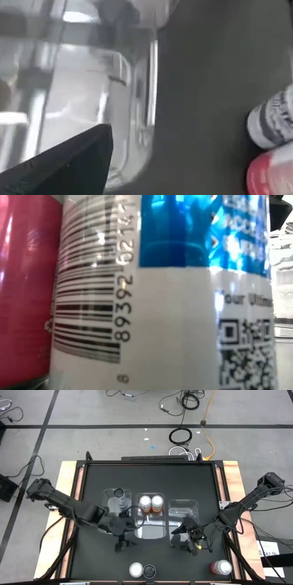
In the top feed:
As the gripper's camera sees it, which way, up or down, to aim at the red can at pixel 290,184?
down

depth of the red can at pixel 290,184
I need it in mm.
around 241 millimetres

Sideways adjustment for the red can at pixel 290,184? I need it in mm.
right by 77 millimetres

